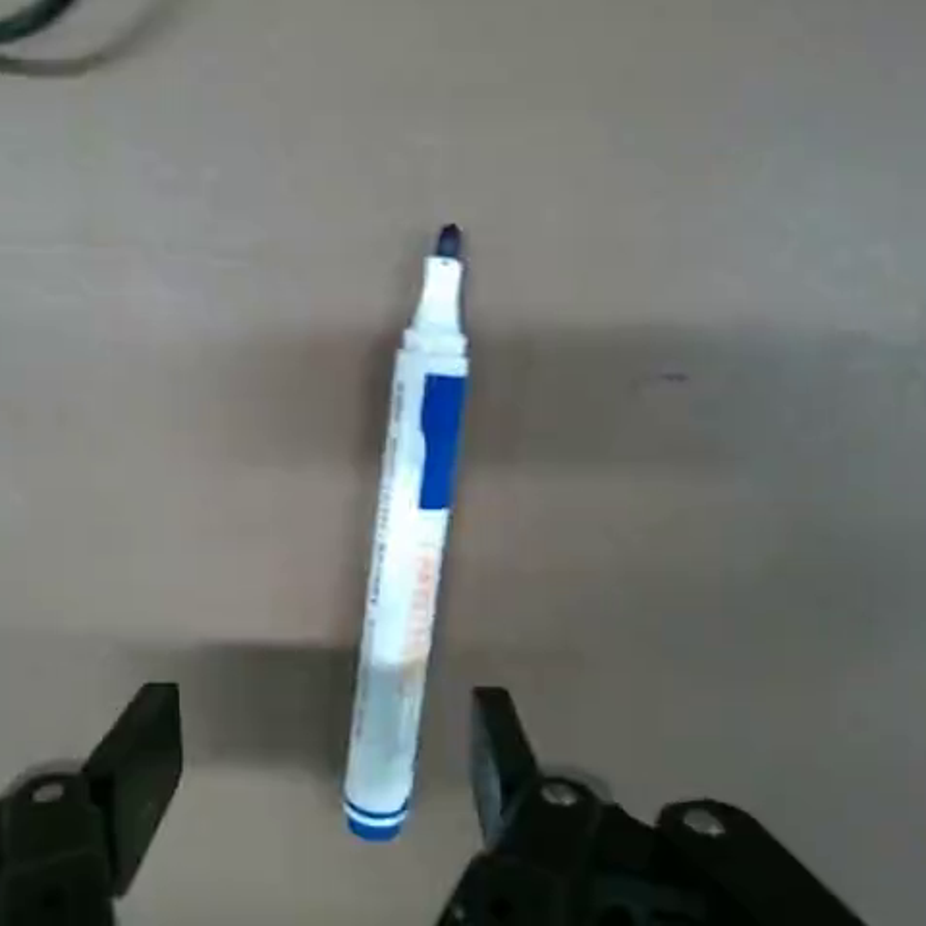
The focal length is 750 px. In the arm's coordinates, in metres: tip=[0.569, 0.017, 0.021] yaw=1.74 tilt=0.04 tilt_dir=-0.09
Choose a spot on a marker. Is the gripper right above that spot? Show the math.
Marker: pixel (406, 560)
Spot straight below the gripper: (335, 673)
Gap right in the picture ≈ 0.017 m
Gap up in the picture ≈ 0.032 m
Picture right, in the arm's axes = (cos(yaw), sin(yaw)) = (cos(1.74), sin(1.74)) = (-0.168, 0.986)
Picture up, in the arm's axes = (-sin(yaw), cos(yaw)) = (-0.986, -0.168)
Move = gap right · picture right + gap up · picture up = 0.017 · (-0.168, 0.986) + 0.032 · (-0.986, -0.168) = (-0.034, 0.011) m
Target = tip + move = (0.569, 0.017) + (-0.034, 0.011) = (0.535, 0.028) m
Length of the move = √((-0.034)² + 0.011²) = 0.036 m
Lined up (within 0.02 m)? 0.036 ≥ 0.02, so no
